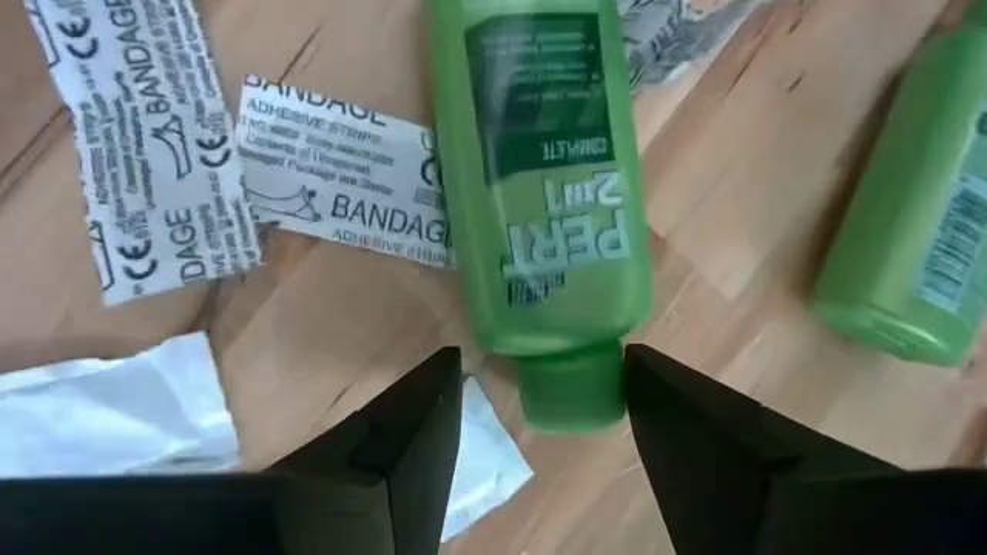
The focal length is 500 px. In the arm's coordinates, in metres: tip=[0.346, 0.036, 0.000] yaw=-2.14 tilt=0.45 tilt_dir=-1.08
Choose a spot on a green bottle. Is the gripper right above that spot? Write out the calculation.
Green bottle: pixel (532, 90)
Where the gripper would land: (552, 361)
Error right in the picture ~ -0.008 m
Error up in the picture ~ 0.055 m
Picture right, in the arm's axes = (cos(yaw), sin(yaw)) = (cos(-2.14), sin(-2.14)) = (-0.539, -0.842)
Picture up, in the arm's axes = (-sin(yaw), cos(yaw)) = (0.842, -0.539)
Move = error right * picture right + error up * picture up = -0.008 * (-0.539, -0.842) + 0.055 * (0.842, -0.539) = (0.051, -0.023) m
New position = tip + move = (0.346, 0.036) + (0.051, -0.023) = (0.397, 0.013) m
Length of the move = sqrt(0.051**2 + (-0.023)**2) = 0.056 m
Lined up (within 0.02 m)? 0.056 >= 0.02, so no
